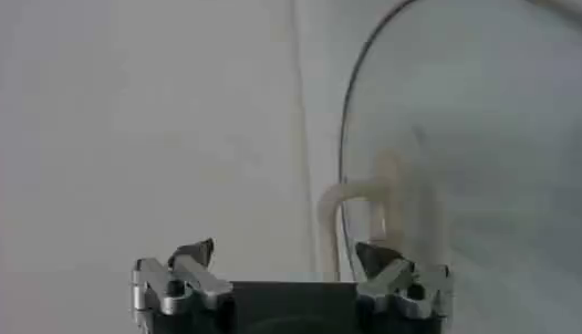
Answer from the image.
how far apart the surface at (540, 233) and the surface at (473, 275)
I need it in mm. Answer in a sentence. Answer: The direct distance between the surface at (540, 233) and the surface at (473, 275) works out to 52 mm.
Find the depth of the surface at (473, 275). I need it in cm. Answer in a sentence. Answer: From the lens, the surface at (473, 275) is about 19.3 cm away.
